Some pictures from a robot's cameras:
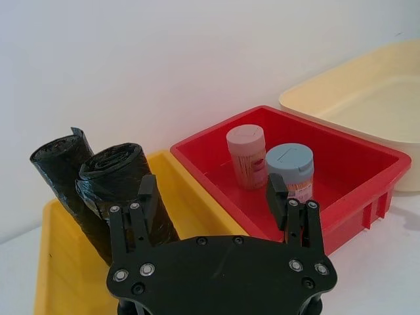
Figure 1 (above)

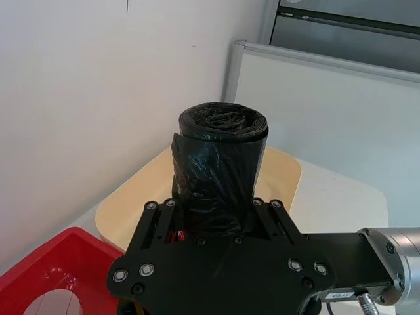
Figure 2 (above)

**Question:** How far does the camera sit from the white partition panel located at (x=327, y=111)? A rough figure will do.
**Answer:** About 30 inches from the camera.

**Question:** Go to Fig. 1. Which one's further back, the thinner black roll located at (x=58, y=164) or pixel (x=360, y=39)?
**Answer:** That's pixel (x=360, y=39).

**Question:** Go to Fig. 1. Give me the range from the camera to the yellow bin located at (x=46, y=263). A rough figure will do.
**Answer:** I'd estimate 10 inches.

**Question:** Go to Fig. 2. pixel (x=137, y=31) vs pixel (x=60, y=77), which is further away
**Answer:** Pixel (x=137, y=31) lies farther out.

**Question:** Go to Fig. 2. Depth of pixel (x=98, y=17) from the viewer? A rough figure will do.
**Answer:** About 14 inches from the camera.

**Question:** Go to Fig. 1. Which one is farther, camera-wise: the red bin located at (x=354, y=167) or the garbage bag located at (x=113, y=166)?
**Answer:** I think the red bin.

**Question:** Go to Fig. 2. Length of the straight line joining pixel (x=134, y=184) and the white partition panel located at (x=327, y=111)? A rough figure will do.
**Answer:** ~24 inches

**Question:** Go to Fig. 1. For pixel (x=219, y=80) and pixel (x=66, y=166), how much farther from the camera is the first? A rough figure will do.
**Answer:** That's about 10 inches.

